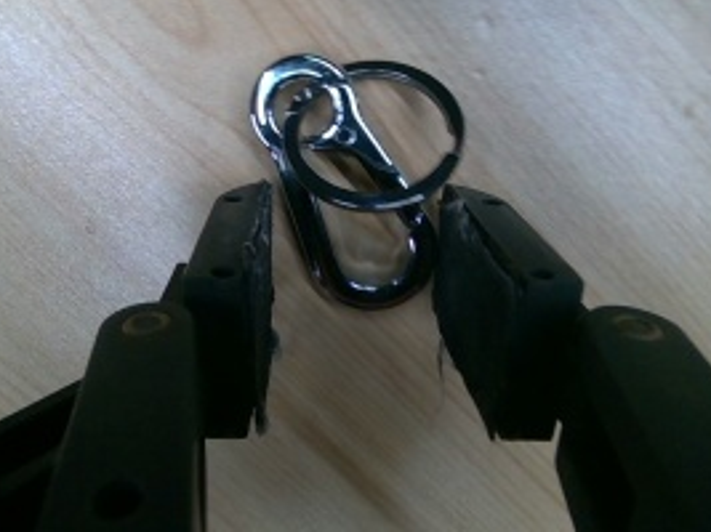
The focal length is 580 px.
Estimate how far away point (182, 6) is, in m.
0.10
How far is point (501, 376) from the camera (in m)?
0.07
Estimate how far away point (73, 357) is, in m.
0.11
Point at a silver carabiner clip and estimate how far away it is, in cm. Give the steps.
Location: (344, 136)
Endpoints: (343, 300), (361, 64)
Size in pixels = √((361 - 343)² + (300 - 64)²) = 237 px
Actual size ≈ 4.4 cm
Depth = focal length × actual size / size in pixels = 580 × 4.4 / 237 = 10.8 cm
